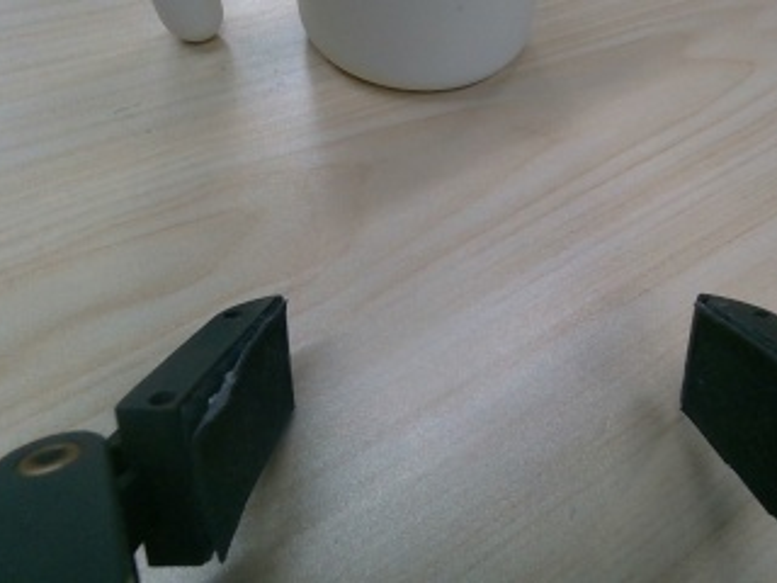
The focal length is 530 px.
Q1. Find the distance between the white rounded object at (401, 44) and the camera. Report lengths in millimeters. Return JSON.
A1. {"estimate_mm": 134}

